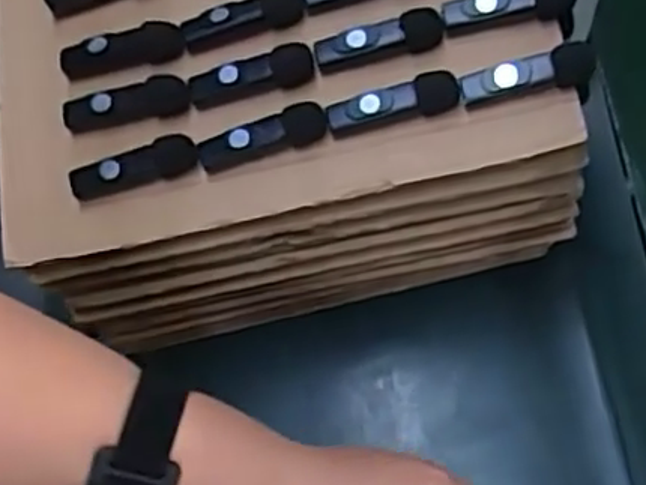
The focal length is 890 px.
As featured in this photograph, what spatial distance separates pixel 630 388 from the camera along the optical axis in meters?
0.550

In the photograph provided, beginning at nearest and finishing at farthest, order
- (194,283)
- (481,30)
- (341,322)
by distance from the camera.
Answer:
(481,30) < (194,283) < (341,322)

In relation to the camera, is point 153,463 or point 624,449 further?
point 624,449

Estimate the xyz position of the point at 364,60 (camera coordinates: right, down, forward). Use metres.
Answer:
(0.021, -0.090, 0.452)

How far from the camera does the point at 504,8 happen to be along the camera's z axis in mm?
438

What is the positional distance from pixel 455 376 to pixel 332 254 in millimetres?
137

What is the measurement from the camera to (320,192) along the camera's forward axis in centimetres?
44.0

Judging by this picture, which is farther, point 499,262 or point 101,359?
point 499,262

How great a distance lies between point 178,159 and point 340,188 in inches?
3.30

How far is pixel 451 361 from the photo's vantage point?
22.81 inches

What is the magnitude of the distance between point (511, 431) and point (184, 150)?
0.884ft

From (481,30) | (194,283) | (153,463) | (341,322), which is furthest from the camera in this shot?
(341,322)

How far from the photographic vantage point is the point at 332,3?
1.537ft

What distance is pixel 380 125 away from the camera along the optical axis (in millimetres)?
439

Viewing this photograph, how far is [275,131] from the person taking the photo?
444mm

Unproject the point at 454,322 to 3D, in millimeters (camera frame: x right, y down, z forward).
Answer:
(88, 53, 591)

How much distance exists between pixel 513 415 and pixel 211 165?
25.4 centimetres

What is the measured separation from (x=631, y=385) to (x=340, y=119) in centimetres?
26.7

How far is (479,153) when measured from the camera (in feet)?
1.391

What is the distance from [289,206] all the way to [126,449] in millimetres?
143

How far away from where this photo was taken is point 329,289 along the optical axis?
0.554m

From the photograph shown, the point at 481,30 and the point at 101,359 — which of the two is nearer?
the point at 101,359

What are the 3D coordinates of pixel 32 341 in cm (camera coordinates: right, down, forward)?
(-11.8, 4.1, 37.1)
